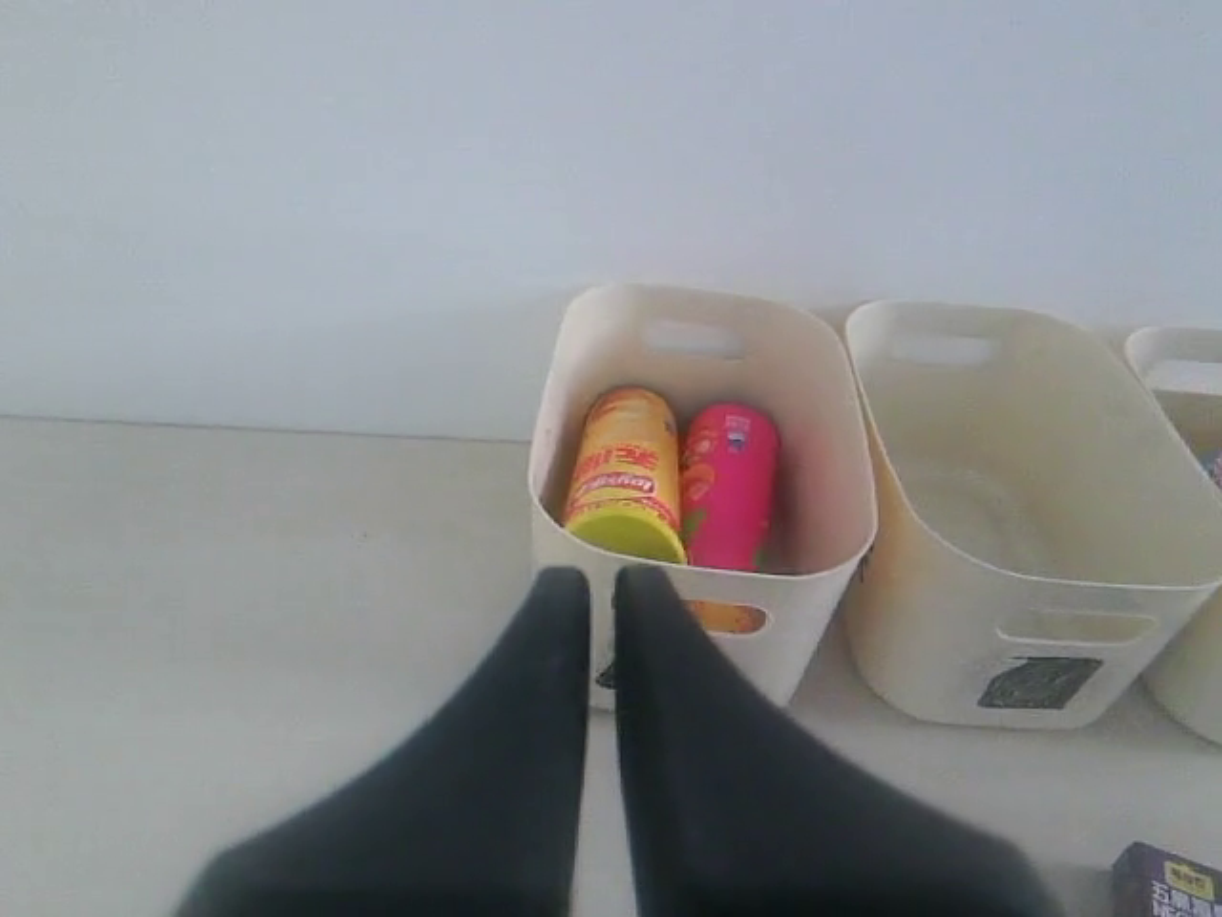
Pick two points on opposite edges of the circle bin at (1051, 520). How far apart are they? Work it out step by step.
Physical span ~ 26.7 cm
Edge pixels: (1033, 314), (1033, 726)
Apparent span = 726 - 314 = 412 px
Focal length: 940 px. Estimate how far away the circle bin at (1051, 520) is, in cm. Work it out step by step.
Depth = focal length * physical span / apparent span = 940 * 26.7 / 412 = 60.9 cm
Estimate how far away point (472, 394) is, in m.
0.677
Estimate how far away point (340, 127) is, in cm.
54.5
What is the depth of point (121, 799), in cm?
47.5
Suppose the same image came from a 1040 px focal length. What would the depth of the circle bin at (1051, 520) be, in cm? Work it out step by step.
Depth = focal length * physical span / apparent span = 1040 * 26.7 / 412 = 67.4 cm
